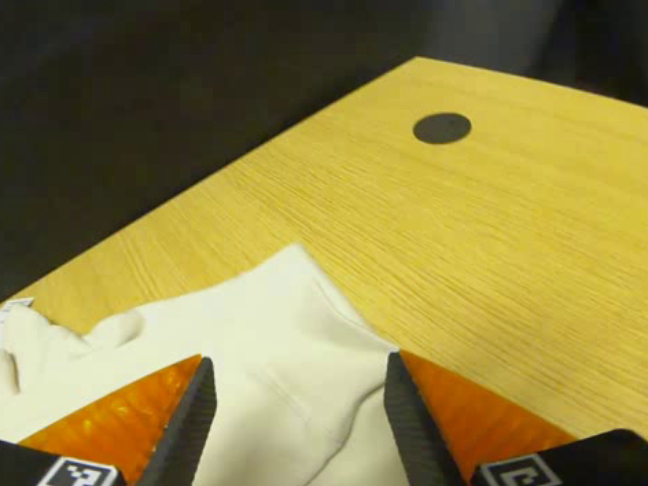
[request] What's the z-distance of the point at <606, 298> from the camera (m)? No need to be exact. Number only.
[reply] 0.21
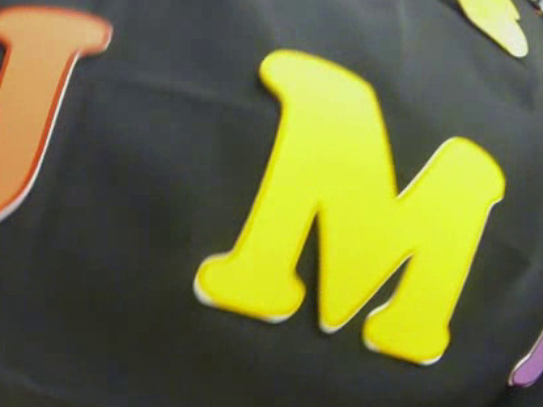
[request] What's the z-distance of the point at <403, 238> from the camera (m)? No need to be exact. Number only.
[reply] 0.49
